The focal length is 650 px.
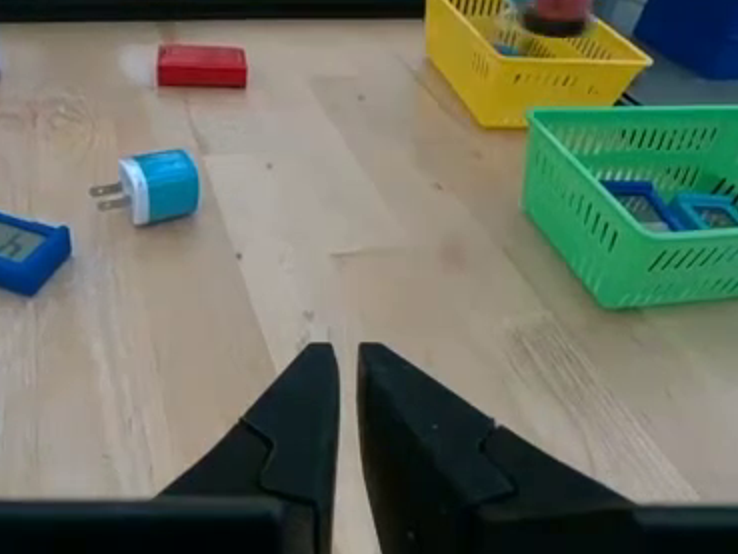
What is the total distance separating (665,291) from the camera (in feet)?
1.086

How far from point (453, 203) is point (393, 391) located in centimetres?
30.6

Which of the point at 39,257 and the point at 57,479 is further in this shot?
the point at 39,257

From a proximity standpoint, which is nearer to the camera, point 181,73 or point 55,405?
point 55,405

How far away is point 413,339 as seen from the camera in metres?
0.296

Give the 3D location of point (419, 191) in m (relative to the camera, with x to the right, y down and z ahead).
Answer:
(0.028, -0.051, 0.387)

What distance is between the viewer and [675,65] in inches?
116.39

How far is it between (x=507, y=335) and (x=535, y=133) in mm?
114

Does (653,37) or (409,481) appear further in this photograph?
(653,37)

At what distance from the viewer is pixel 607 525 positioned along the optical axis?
4.1 centimetres

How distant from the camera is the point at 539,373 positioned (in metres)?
0.296

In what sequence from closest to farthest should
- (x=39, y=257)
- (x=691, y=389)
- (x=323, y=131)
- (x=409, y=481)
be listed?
(x=409, y=481) < (x=39, y=257) < (x=691, y=389) < (x=323, y=131)

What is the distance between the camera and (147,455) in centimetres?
22.6

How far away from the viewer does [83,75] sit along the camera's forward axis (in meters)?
0.424

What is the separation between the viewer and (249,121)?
415mm

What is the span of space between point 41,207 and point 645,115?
33.8 cm

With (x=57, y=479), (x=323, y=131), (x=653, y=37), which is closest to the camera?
(x=57, y=479)

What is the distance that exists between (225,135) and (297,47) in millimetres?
155

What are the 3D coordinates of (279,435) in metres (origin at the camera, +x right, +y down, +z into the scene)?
(-0.010, 0.017, 0.071)

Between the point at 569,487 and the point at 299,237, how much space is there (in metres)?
0.280

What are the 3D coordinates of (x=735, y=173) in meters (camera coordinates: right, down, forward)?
(0.213, -0.062, 0.411)

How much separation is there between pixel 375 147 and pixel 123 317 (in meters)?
0.208

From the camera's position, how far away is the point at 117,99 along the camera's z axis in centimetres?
40.9
